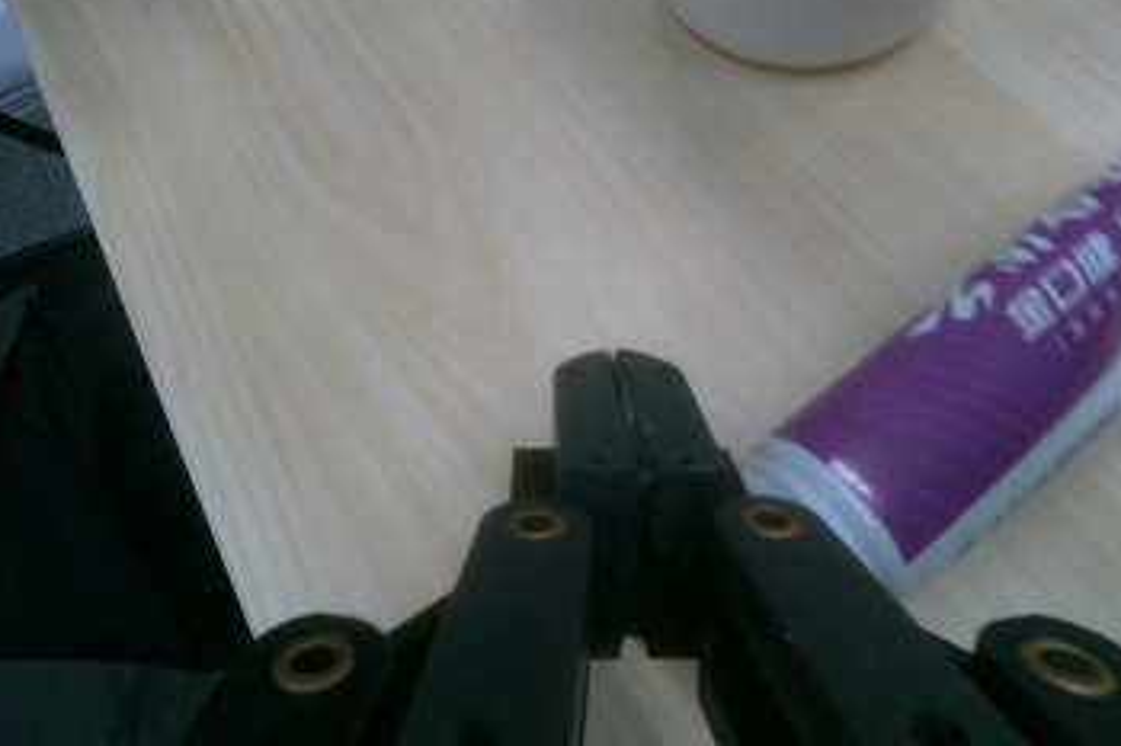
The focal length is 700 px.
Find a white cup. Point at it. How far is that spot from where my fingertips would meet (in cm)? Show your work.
Where the fingertips would meet: pixel (601, 402), depth ≈ 11.2 cm
White cup: pixel (786, 20), depth ≈ 14.8 cm
Forward = object depth − fingertip depth = 14.8 − 11.2 = 3.6 cm
Right of the fingertips ≈ 4.2 cm
Down from the fingertips ≈ -7.9 cm
Distance = √(forward² + right² + down²) = √(3.6² + 4.2² + (-7.9)²) = 9.6 cm
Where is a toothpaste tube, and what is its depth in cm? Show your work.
Location: (1077, 324)
Opposite edges: (974, 277), (1096, 433)
Size in pixels = √((1096 − 974)² + (433 − 277)²) = 198 px
Actual size ≈ 3.1 cm
Depth = focal length × actual size ÷ size in pixels = 700 × 3.1 ÷ 198 = 11.0 cm
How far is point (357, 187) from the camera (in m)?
0.16
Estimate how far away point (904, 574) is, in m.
0.10
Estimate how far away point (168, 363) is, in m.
0.14
